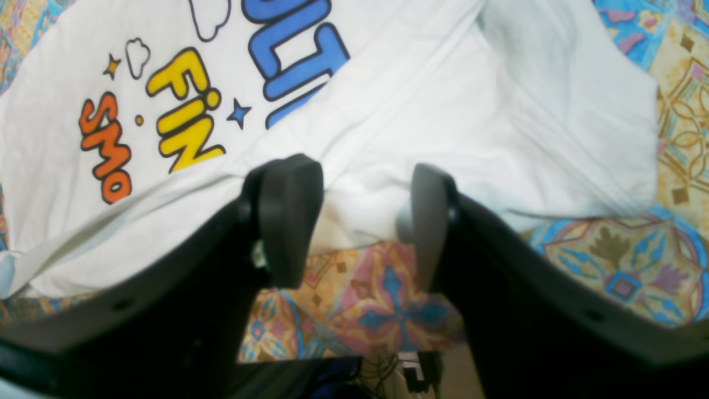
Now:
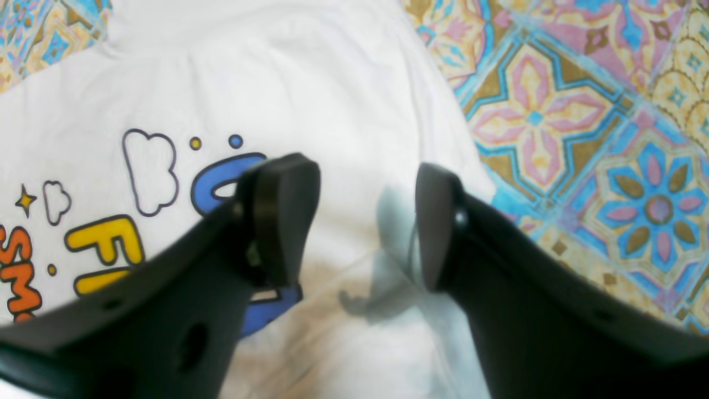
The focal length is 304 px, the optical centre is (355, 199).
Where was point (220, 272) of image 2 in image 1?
on the gripper
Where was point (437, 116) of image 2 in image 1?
out of view
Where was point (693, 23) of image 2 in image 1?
out of view
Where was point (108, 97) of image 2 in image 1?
out of view
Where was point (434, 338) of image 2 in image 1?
[539, 184]
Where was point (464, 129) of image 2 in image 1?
out of view
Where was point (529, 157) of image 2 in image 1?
out of view
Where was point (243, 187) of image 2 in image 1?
on the gripper
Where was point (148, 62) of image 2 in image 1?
out of view
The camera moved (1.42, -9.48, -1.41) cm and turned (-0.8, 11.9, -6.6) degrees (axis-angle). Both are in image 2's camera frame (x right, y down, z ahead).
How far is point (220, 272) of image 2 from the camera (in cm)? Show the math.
Same point in image 1: it moves with the camera, so can't triangulate
Depth ≈ 7.6 cm
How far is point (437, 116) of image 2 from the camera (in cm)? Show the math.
Same point in image 1: out of view, so can't triangulate
Depth ≈ 20.2 cm
